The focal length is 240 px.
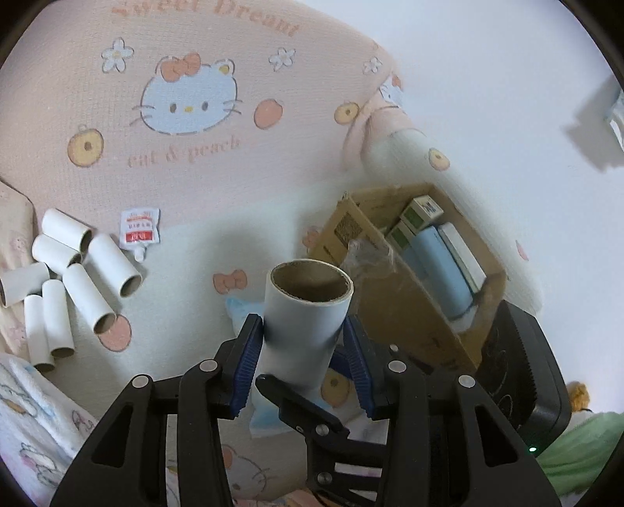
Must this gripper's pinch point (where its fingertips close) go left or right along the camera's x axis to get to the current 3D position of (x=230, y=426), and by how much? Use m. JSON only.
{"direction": "left", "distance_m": 0.098}

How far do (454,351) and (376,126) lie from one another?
0.512 meters

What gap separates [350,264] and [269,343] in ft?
0.552

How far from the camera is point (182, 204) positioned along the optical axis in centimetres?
38.1

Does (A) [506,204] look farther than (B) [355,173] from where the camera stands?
No

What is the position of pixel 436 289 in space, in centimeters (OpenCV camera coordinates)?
(21.0, 4.9, 35.6)

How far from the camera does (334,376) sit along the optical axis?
32.0 cm

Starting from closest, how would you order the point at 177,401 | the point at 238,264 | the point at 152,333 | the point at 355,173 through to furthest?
1. the point at 177,401
2. the point at 152,333
3. the point at 238,264
4. the point at 355,173

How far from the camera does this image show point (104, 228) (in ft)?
0.938

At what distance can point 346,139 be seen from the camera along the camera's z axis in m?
0.562

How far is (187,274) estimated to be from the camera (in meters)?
0.326

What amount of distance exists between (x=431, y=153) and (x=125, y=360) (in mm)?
657

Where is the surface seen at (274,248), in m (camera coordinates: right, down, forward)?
(-0.062, -0.021, 0.420)

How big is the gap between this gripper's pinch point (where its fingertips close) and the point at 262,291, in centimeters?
24.6

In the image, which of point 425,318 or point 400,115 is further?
point 400,115

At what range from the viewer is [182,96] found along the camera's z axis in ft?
0.955

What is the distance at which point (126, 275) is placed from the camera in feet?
0.888

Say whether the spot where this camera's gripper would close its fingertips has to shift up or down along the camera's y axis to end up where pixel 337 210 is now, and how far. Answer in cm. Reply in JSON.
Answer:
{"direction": "up", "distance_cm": 9.0}

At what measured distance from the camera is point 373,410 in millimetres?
62

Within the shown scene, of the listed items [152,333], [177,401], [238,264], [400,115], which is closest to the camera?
[177,401]

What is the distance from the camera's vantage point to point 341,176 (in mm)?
605

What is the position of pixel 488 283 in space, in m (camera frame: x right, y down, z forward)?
(0.341, 0.044, 0.362)

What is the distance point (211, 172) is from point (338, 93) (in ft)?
1.162

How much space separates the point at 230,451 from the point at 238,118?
53.9 cm

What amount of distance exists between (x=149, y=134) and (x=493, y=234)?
0.655 meters

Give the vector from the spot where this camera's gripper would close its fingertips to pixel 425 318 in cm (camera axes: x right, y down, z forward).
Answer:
(11.5, 2.2, 8.2)

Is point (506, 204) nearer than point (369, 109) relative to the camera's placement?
Yes
